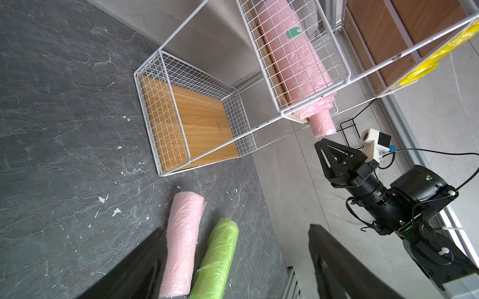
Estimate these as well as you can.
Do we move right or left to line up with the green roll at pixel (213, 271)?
left
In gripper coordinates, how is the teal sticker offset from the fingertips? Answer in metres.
0.07 m to the right, 0.11 m up, 0.18 m forward
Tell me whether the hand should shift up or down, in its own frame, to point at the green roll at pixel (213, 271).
down
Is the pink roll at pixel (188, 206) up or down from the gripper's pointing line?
down
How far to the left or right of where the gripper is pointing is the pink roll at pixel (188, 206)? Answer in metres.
0.08 m to the left
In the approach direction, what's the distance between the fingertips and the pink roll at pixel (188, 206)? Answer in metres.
0.15 m
